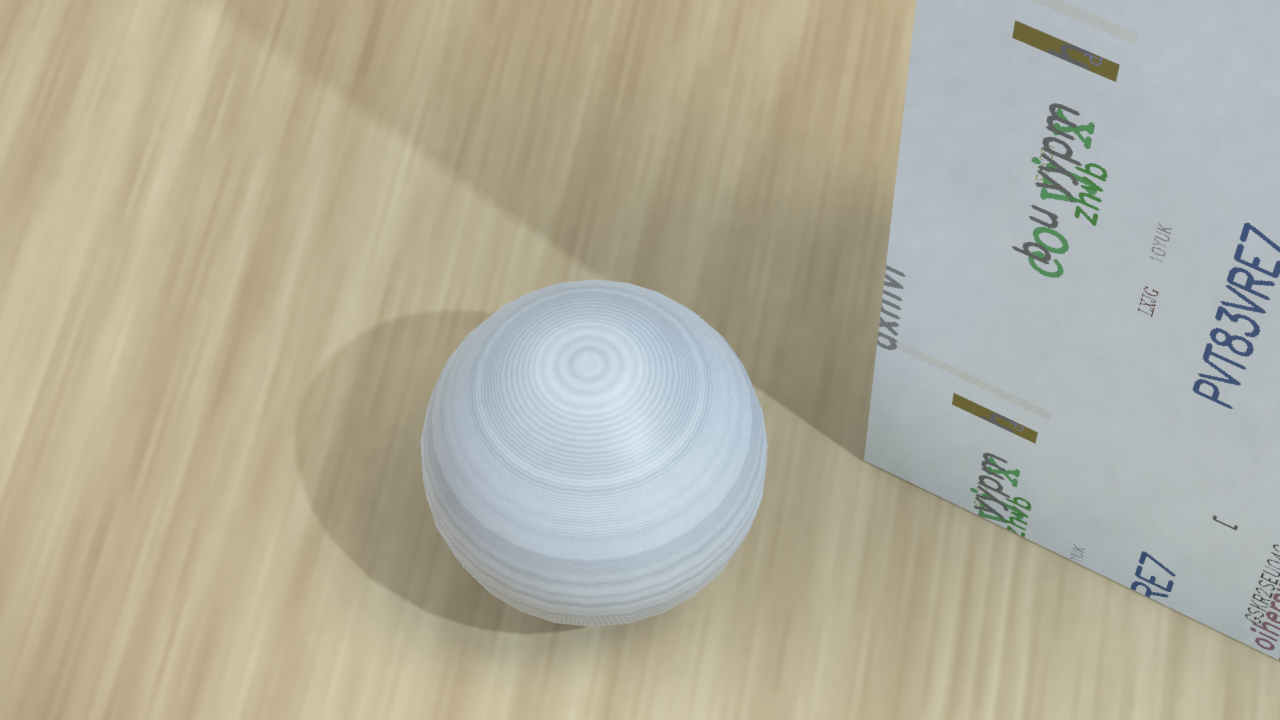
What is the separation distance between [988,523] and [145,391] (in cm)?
15.1

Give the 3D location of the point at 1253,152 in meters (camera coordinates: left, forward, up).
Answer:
(-0.080, 0.354, 0.027)

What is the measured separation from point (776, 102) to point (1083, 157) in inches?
5.85

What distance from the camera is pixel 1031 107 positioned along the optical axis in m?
0.371

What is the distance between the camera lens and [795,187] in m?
0.506

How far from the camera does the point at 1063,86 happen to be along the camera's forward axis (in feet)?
1.194

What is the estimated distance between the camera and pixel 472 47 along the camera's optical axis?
52.5 cm

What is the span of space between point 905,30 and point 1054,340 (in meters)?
0.128

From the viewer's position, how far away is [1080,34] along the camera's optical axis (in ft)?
1.160

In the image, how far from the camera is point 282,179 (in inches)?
20.04

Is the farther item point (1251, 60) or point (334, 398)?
point (334, 398)

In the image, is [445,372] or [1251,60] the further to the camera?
[445,372]

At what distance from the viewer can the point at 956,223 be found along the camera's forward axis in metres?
0.403

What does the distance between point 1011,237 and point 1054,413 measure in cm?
4.3

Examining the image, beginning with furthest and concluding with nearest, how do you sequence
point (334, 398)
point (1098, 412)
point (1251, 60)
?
point (334, 398) → point (1098, 412) → point (1251, 60)

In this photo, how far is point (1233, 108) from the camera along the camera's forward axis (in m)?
0.349

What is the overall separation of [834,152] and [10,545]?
0.167m

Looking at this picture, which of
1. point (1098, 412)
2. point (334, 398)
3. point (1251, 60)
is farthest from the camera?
point (334, 398)

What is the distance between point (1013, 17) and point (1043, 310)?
6.4cm

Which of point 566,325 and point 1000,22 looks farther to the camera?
point 566,325

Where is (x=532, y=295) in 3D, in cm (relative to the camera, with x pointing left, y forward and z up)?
(1.7, 43.9, 1.0)

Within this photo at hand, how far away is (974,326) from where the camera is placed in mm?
422

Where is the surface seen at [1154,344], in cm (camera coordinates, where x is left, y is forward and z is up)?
(-7.6, 40.0, 0.2)
